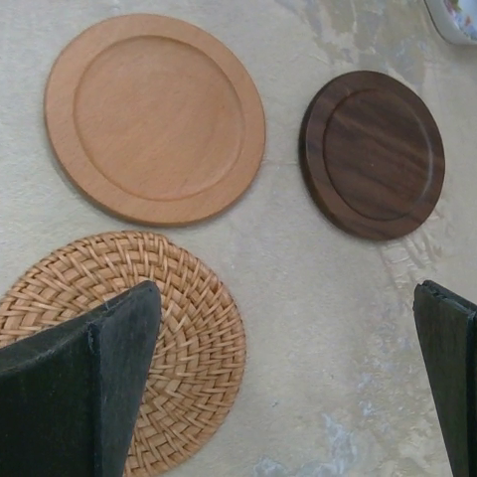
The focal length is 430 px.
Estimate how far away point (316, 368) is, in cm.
21.1
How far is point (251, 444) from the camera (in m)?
0.20
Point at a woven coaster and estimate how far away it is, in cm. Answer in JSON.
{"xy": [108, 260], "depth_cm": 16.9}
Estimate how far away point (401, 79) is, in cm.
24.3
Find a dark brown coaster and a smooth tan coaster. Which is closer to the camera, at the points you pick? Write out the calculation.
Dark brown coaster: at (372, 149), depth: about 22.5 cm
Smooth tan coaster: at (152, 108), depth: about 18.0 cm
Comparison: 18.0 < 22.5
Closer: smooth tan coaster
